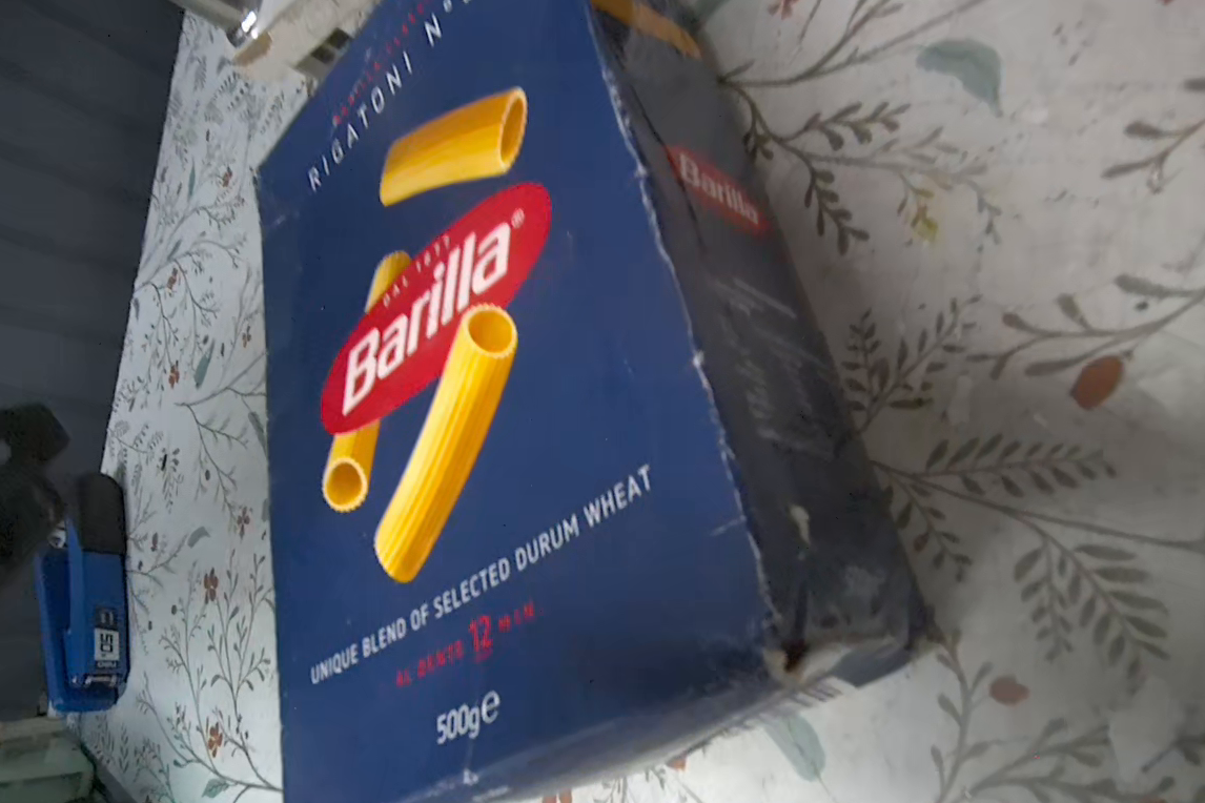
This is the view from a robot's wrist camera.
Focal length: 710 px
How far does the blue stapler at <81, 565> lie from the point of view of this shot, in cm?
45.8 centimeters
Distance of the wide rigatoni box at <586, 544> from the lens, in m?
0.123 meters
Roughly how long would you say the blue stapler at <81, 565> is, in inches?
5.8 inches
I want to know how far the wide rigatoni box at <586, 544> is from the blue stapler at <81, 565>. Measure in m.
0.495 meters
